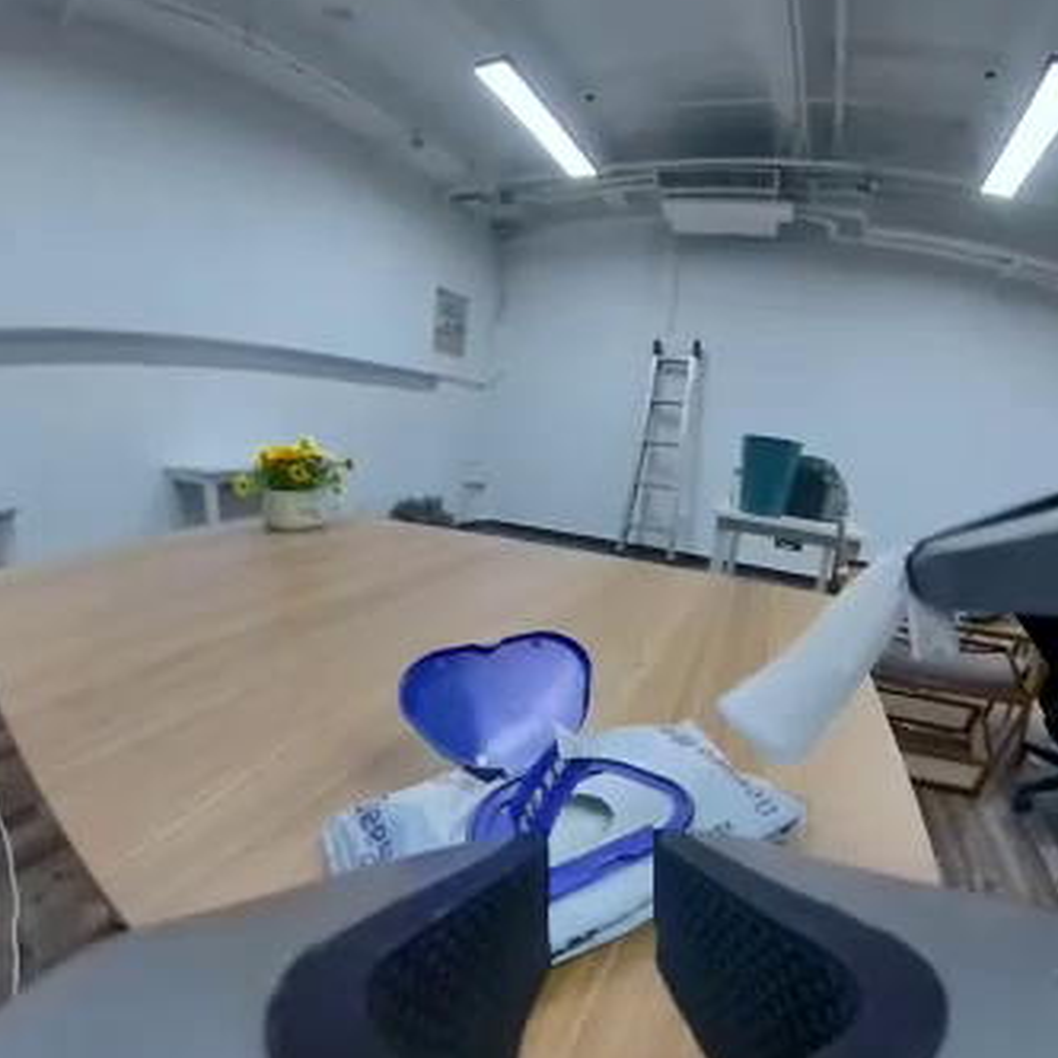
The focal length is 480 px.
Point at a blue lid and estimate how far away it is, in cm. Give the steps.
Position in the image: (485, 705)
Opposite edges: (413, 724), (588, 691)
Size in the image = √((588 - 413)² + (724 - 691)²) = 178 px
Physical size ≈ 9.6 cm
Depth = focal length × physical size / size in the image = 480 × 9.6 / 178 = 25.9 cm
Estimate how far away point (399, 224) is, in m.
2.926
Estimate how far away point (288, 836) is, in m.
0.197
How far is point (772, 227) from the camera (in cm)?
299.0
